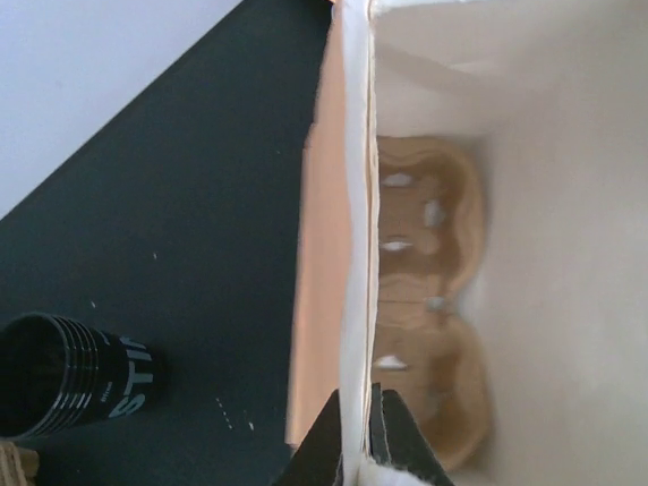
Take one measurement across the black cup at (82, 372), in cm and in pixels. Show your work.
True size ≈ 7.5 cm
Edges: (82, 324), (82, 424)
Size in pixels = 424 - 324 = 100 px
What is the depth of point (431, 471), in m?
0.06
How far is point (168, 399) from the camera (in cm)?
40.8
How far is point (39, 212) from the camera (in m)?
0.53
